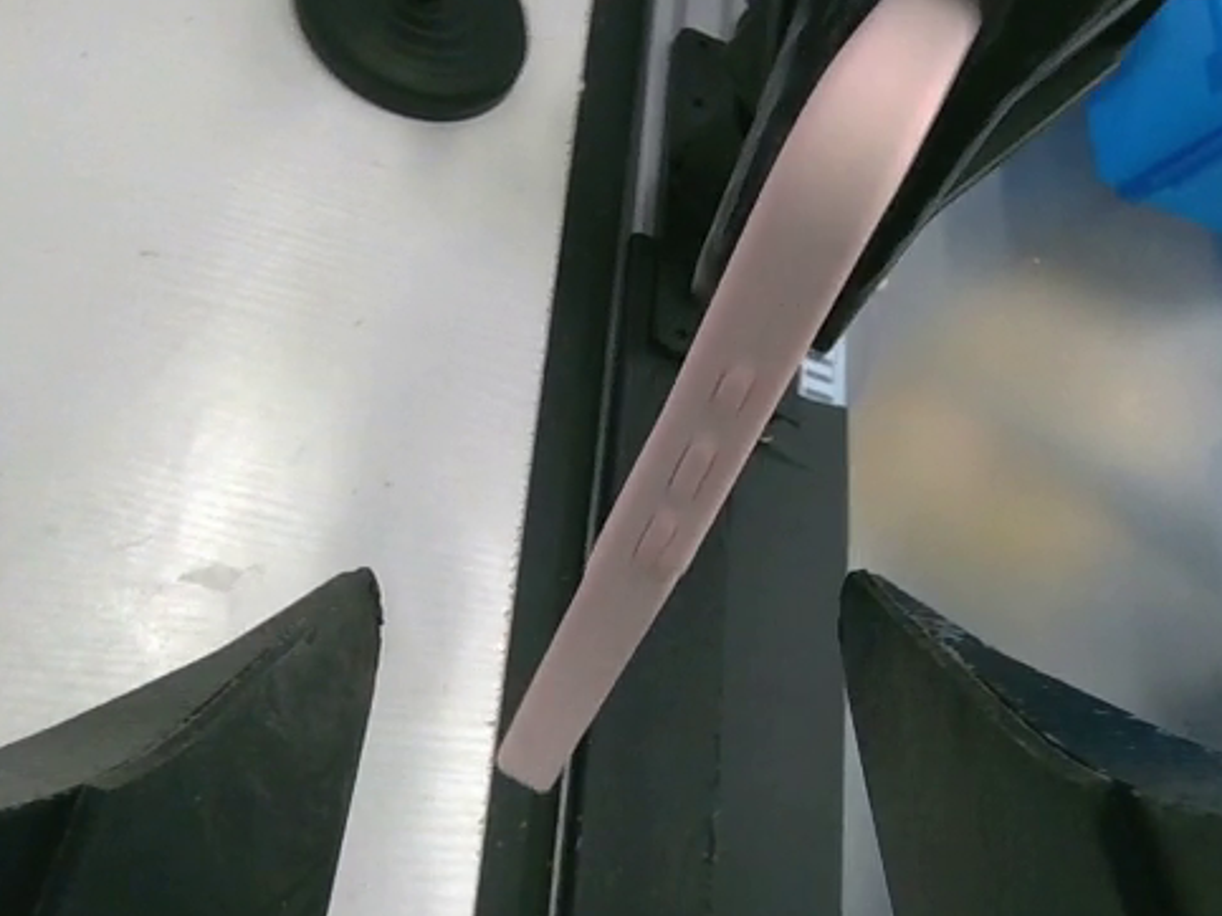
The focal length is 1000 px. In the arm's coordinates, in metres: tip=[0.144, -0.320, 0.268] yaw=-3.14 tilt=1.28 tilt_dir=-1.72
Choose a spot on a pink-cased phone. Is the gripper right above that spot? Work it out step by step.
Pink-cased phone: pixel (864, 122)
Where the gripper would land: (609, 595)
Error right in the image: about -0.003 m
Error up in the image: about 0.036 m
Image right, in the arm's axes = (cos(yaw), sin(yaw)) = (cos(-3.14), sin(-3.14)) = (-1.000, -0.002)
Image up, in the arm's axes = (-sin(yaw), cos(yaw)) = (0.002, -1.000)
Move = error right * image right + error up * image up = -0.003 * (-1.000, -0.002) + 0.036 * (0.002, -1.000) = (0.003, -0.036) m
Target = tip + move = (0.144, -0.320) + (0.003, -0.036) = (0.147, -0.356) m
Distance to move = sqrt(0.003^2 + (-0.036)^2) = 0.036 m
Lined up (within 0.02 m)? 0.036 >= 0.02, so no
